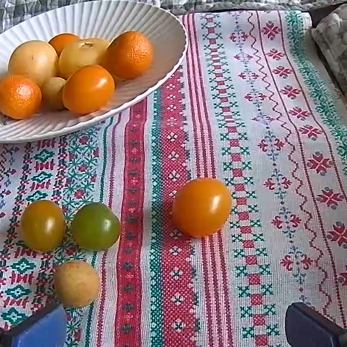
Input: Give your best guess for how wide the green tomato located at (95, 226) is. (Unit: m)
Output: 0.029
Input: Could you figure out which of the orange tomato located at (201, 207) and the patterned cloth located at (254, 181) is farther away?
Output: patterned cloth
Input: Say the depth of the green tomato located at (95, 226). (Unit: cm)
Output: 20.4
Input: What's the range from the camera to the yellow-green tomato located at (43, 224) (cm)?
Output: 20.8
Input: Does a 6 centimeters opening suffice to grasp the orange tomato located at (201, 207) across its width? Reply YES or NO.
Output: YES
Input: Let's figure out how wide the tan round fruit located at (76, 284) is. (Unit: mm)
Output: 25
